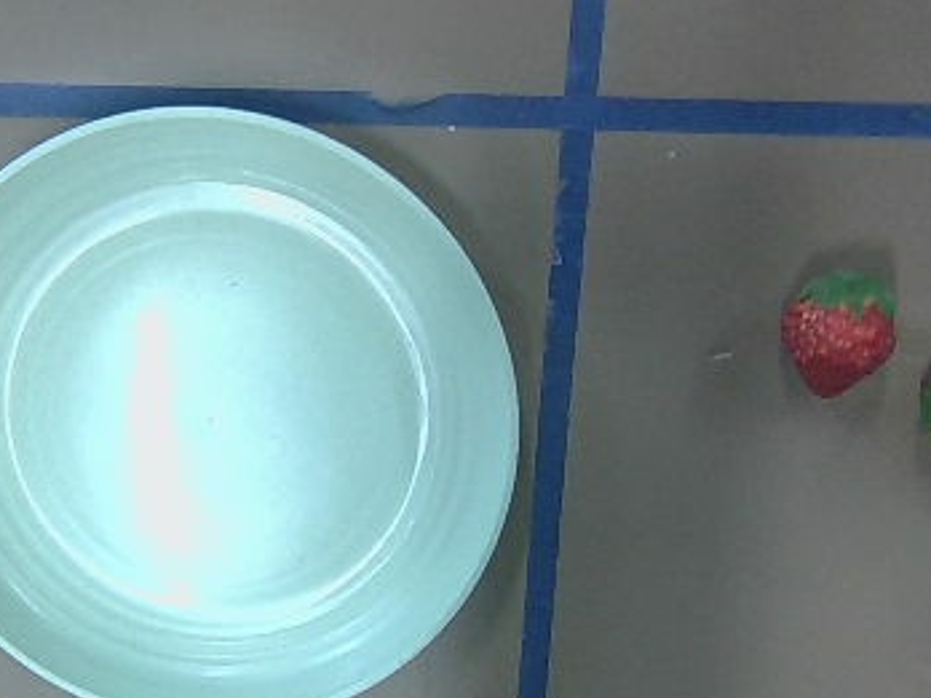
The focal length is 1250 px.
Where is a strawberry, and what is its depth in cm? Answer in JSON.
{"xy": [838, 322], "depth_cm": 36.5}
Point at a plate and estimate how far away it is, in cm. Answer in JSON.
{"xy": [204, 381], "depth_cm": 40.3}
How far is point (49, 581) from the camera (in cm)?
41.7
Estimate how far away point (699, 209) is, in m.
0.385
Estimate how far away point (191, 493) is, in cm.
41.3
